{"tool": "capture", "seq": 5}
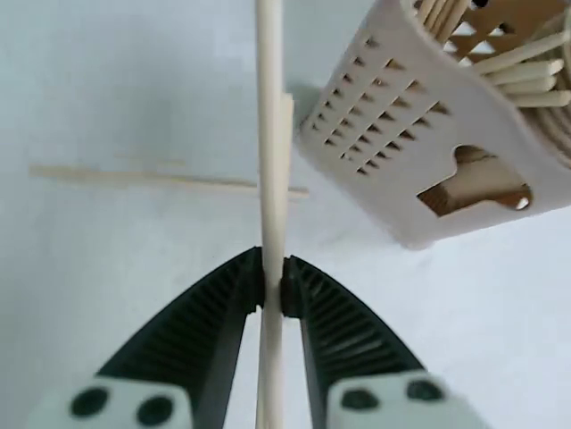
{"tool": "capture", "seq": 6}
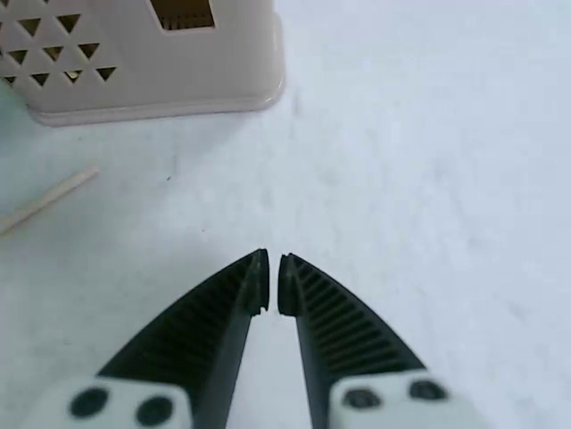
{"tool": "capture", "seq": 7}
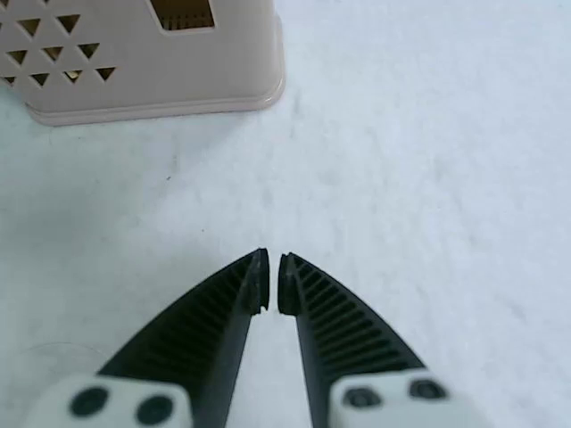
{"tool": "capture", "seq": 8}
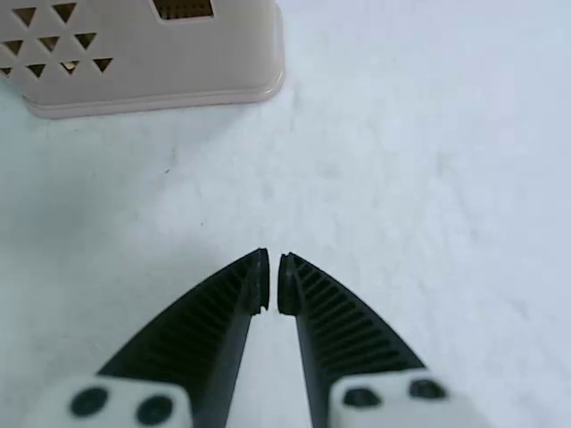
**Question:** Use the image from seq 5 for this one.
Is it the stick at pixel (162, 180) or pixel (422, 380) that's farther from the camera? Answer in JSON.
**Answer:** {"answer": "stick at pixel (162, 180)"}

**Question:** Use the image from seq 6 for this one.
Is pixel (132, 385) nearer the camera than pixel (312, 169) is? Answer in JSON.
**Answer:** {"answer": true}

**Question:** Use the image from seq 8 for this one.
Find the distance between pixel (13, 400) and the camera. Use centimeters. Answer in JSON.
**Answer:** {"answer_cm": 16.8}

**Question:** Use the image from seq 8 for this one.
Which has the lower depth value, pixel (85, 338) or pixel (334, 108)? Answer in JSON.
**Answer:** {"answer": "pixel (85, 338)"}

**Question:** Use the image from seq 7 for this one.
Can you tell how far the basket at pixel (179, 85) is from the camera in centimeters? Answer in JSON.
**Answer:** {"answer_cm": 19.3}

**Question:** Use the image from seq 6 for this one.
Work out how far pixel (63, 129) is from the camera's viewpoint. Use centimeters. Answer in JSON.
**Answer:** {"answer_cm": 21.7}

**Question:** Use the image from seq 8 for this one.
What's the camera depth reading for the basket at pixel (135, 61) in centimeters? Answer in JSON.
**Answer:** {"answer_cm": 17.7}

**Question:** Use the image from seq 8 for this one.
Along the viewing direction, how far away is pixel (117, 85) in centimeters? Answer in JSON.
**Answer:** {"answer_cm": 19.0}

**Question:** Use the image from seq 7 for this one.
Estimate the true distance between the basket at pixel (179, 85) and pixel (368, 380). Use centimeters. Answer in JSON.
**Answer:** {"answer_cm": 16.3}

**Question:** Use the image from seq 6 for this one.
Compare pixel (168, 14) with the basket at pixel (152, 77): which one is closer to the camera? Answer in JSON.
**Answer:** {"answer": "pixel (168, 14)"}

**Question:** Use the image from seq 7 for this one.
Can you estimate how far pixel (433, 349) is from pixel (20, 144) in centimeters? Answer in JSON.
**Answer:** {"answer_cm": 23.0}

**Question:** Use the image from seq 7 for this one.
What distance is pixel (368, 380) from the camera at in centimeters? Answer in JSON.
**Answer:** {"answer_cm": 8.1}

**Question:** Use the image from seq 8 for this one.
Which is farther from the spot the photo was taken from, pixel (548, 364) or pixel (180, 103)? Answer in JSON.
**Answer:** {"answer": "pixel (180, 103)"}

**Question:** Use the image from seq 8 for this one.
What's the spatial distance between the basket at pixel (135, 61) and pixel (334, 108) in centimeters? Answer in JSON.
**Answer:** {"answer_cm": 9.8}

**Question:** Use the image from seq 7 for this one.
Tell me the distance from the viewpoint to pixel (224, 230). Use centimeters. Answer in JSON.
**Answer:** {"answer_cm": 19.5}

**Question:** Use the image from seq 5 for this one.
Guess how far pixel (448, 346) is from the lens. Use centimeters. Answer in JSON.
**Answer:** {"answer_cm": 30.8}

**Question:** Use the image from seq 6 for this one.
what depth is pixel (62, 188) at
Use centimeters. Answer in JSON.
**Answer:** {"answer_cm": 20.5}

